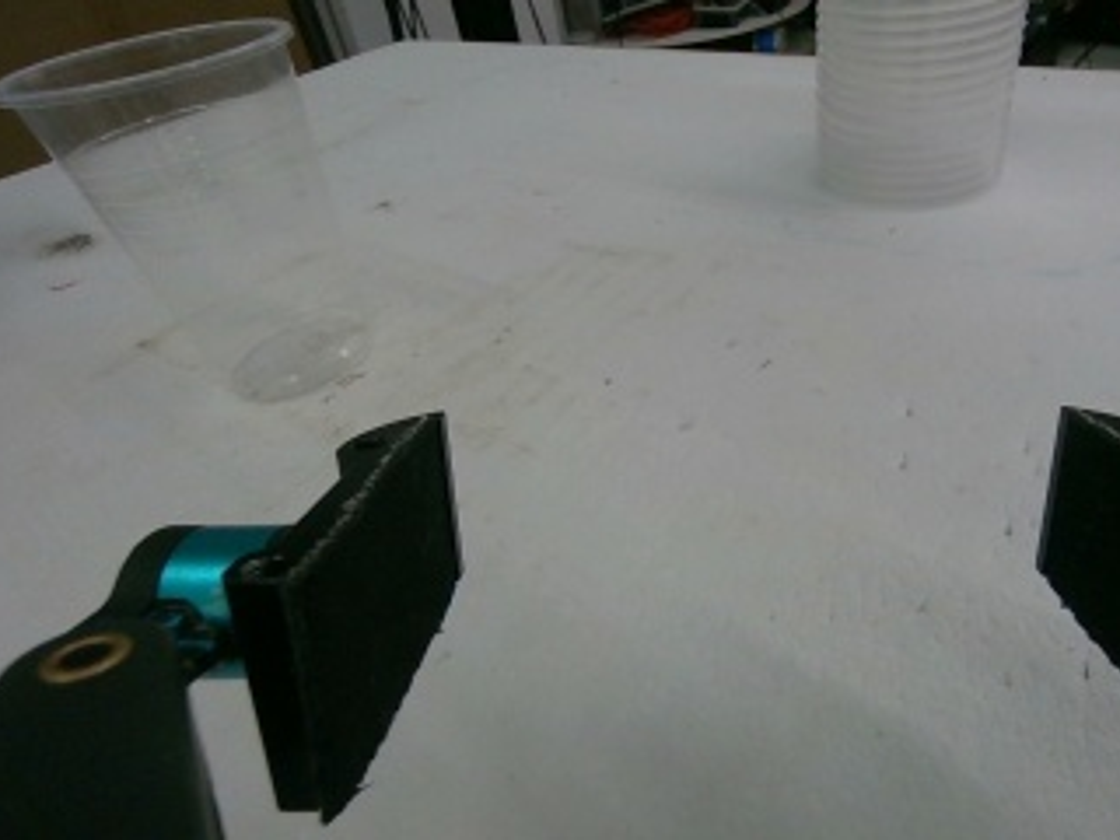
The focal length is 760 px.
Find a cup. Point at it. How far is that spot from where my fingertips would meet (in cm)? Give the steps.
Where the fingertips would meet: pixel (727, 477), depth: about 11.2 cm
Cup: pixel (918, 57), depth: about 24.4 cm
Forward = object depth - fingertip depth = 24.4 - 11.2 = 13.2 cm
Right of the fingertips: about 7.3 cm
Down from the fingertips: about -12.6 cm
Distance = sqrt(forward^2 + right^2 + down^2) = sqrt(13.2^2 + 7.3^2 + (-12.6)^2) = 19.7 cm
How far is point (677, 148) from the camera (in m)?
0.35
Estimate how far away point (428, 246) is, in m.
0.30
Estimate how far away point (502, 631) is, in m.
0.15
